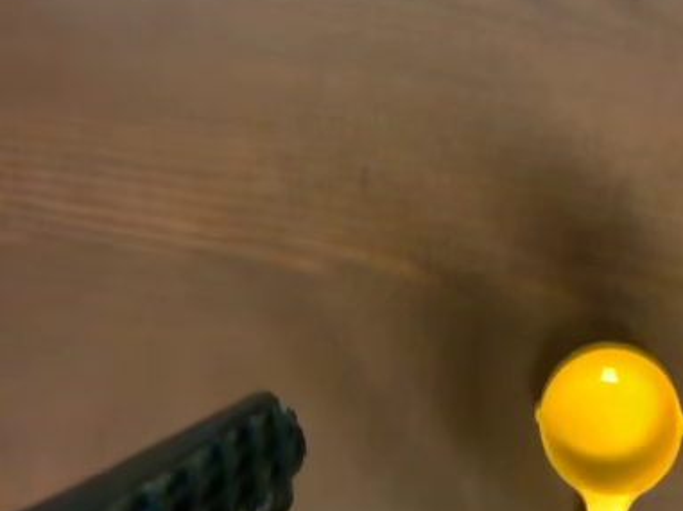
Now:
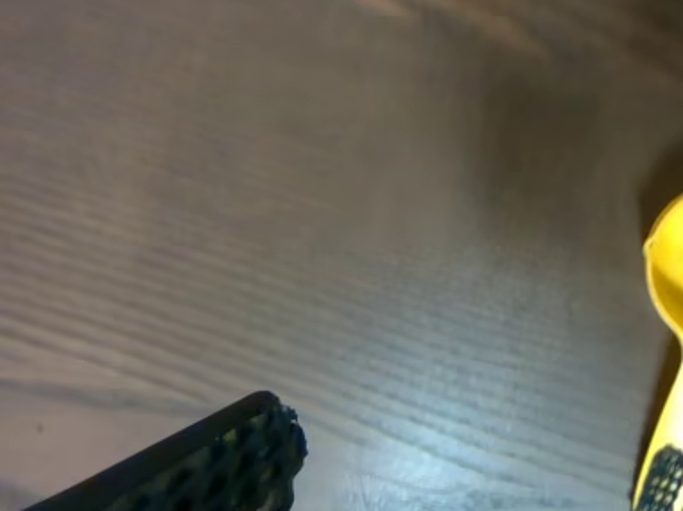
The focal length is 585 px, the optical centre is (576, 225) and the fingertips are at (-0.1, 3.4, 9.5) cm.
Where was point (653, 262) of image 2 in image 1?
[546, 429]
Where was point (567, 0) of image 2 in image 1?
[455, 242]
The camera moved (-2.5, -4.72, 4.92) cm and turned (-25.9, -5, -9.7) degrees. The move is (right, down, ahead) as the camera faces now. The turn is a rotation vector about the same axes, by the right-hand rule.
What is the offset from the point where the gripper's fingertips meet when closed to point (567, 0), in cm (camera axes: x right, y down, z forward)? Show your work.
In image 1: (455, 242)
Lens distortion: small
Without the rotation = (455, 242) rotated by (25.9, 5, 9.7) degrees = (521, -54)
Parallax in y = -54 − 0 = -54 px
Pixels from centre = -54 − 225 = -279 px
Depth = (focal length × move down − pixels from centre × move ahead) ÷ parallax = (585 × (-4.72) − (-279) × 4.92) ÷ (-54) = (-2761.2 − (-1372.68)) ÷ (-54) = -1388.52 ÷ (-54) = 25.7 cm
Right of the camera = (x − centre x) × depth ÷ focal length = (567 − 576) × 25.7 ÷ 585 = -0.4 cm
Down from the camera = (y − centre y) × depth ÷ focal length = (0 − 225) × 25.7 ÷ 585 = -9.9 cm
Offset = (right, down, depth) − fingertips = (-0.4, -9.9, 25.7) − (-0.1, 3.4, 9.5) = (-0.3, -13.3, 16.2) cm
If I closed now, would that point be between the fingertips? no
